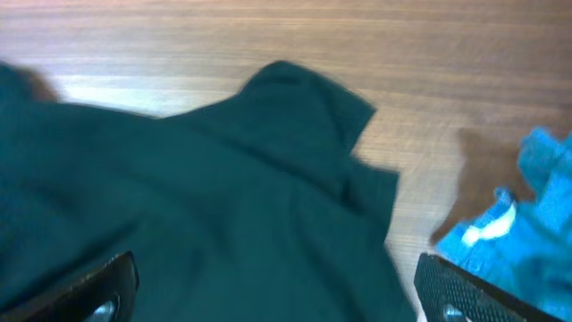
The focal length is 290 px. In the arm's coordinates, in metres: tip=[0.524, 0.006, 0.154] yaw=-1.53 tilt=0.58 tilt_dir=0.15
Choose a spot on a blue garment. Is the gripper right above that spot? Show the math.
Blue garment: at (509, 247)
Where the gripper would land: (297, 228)
Offset right in the picture ≈ 0.163 m
Offset up in the picture ≈ -0.013 m
Picture right, in the arm's axes = (cos(yaw), sin(yaw)) = (cos(-1.53), sin(-1.53)) = (0.041, -0.999)
Picture up, in the arm's axes = (-sin(yaw), cos(yaw)) = (0.999, 0.041)
Move = offset right × picture right + offset up × picture up = 0.163 × (0.041, -0.999) + (-0.013) × (0.999, 0.041) = (-0.006, -0.163) m
Target = tip + move = (0.524, 0.006) + (-0.006, -0.163) = (0.518, -0.157) m
Length of the move = √((-0.006)² + (-0.163)²) = 0.163 m
Lined up (within 0.02 m)? 0.163 ≥ 0.02, so no
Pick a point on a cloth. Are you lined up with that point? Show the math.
Cloth: at (227, 189)
Where the gripper would land: (297, 228)
Offset right in the picture ≈ -0.064 m
Offset up in the picture ≈ 0.033 m
Picture right, in the arm's axes = (cos(yaw), sin(yaw)) = (cos(-1.53), sin(-1.53)) = (0.041, -0.999)
Picture up, in the arm's axes = (-sin(yaw), cos(yaw)) = (0.999, 0.041)
Move = offset right × picture right + offset up × picture up = -0.064 × (0.041, -0.999) + 0.033 × (0.999, 0.041) = (0.030, 0.065) m
Target = tip + move = (0.524, 0.006) + (0.030, 0.065) = (0.554, 0.071) m
Length of the move = √(0.030² + 0.065²) = 0.072 m
Lined up (within 0.02 m)? 0.072 ≥ 0.02, so no
